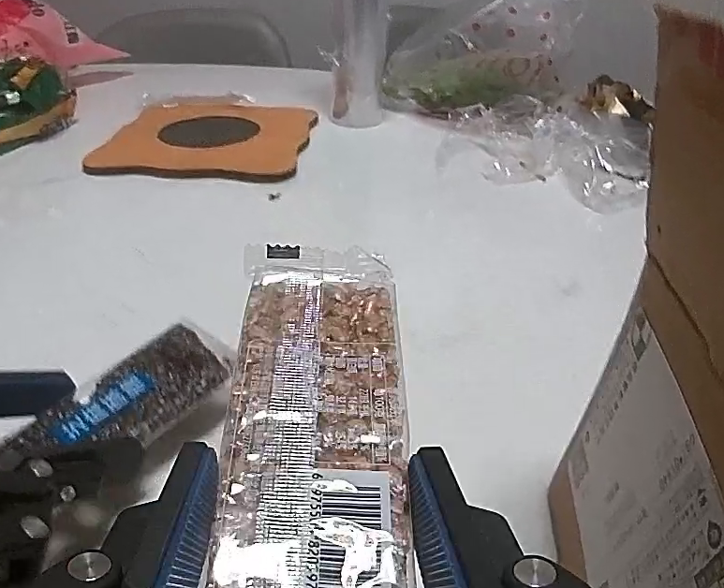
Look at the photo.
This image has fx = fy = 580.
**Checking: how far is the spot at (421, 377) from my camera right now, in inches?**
10.7

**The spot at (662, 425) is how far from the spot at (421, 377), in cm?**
14.8

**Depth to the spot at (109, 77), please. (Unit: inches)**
28.9

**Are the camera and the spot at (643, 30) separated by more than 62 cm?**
Yes

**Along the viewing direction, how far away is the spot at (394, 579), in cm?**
10.4

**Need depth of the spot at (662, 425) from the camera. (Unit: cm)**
13.3

